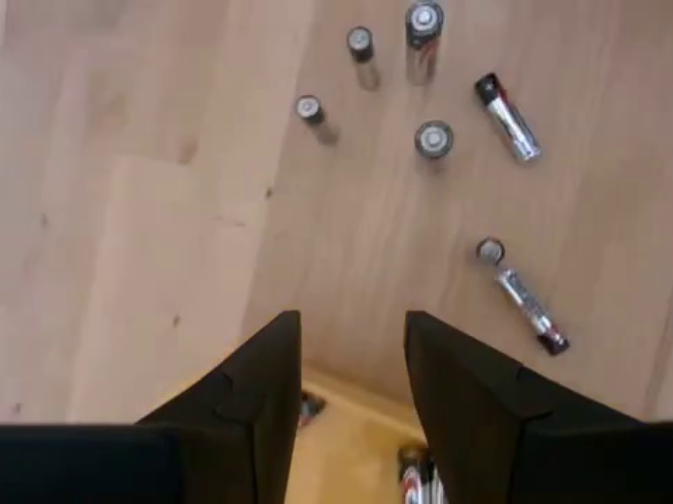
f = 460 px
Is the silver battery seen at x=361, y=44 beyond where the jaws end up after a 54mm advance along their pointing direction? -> Yes.
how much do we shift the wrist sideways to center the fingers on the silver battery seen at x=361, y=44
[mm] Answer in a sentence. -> The left/right displacement of the silver battery seen at x=361, y=44 relative to the tool tip is 8mm right.
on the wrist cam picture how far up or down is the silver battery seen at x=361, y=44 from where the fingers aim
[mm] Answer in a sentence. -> In the gripper's frame, the silver battery seen at x=361, y=44's up/down displacement from the approach line is 74mm up.
